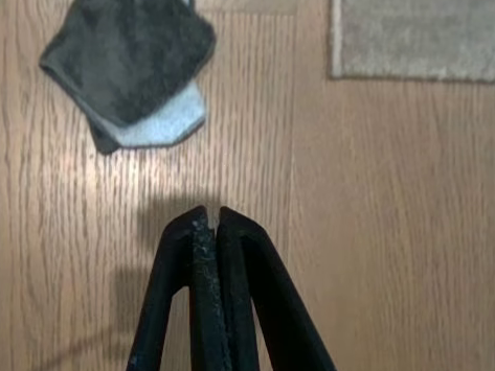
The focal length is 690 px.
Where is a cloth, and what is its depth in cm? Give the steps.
Pixel: (130, 43)
Opposite edges: (59, 30), (196, 81)
Apparent size = sqrt((196 - 59)**2 + (81 - 30)**2) = 146 px
Real size ~ 11.8 cm
Depth = focal length * real size / apparent size = 690 * 11.8 / 146 = 55.8 cm
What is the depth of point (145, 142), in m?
0.552
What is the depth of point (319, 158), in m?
0.579
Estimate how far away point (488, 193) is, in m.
0.582
